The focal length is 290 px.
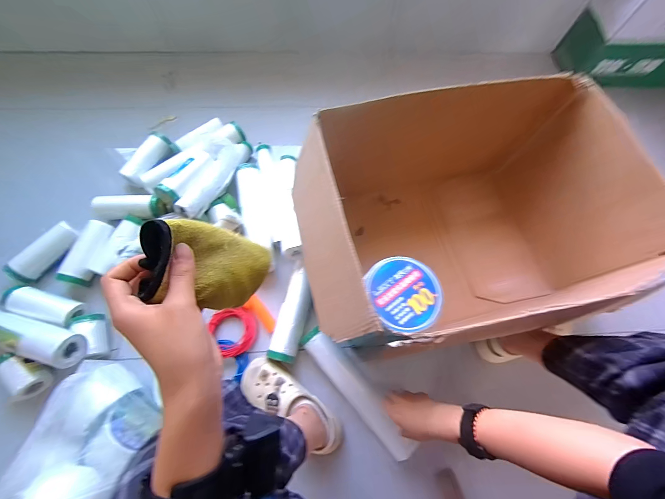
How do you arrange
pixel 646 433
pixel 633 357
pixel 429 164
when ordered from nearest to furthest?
pixel 646 433
pixel 633 357
pixel 429 164

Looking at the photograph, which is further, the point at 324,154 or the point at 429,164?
the point at 429,164

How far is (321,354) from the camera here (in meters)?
0.656

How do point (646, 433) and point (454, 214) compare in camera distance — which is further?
point (454, 214)

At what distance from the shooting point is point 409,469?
64.5 centimetres

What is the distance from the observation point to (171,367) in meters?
0.206

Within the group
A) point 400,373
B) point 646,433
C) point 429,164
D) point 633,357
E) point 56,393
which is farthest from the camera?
point 429,164

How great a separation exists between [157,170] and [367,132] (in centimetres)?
59.2

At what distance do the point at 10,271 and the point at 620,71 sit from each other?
1984mm

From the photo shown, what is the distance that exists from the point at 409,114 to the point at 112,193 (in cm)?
173.7

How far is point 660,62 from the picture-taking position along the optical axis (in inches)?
38.77

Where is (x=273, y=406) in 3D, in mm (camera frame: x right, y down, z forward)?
(-126, 332, 612)

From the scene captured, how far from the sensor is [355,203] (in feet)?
2.713

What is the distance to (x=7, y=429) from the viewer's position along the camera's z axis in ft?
2.285

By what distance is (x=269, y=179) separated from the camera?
816 mm

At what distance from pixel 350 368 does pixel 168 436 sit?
1.691 feet

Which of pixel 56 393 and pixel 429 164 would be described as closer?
pixel 56 393

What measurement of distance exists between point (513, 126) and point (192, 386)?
854mm

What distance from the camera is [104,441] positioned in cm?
53.4

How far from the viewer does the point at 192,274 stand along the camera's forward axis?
0.240 metres

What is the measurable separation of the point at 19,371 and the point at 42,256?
345mm

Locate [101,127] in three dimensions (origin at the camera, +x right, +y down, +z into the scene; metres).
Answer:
(-1.352, -0.715, 1.686)

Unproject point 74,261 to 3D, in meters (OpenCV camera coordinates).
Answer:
(-0.664, 0.030, 0.744)
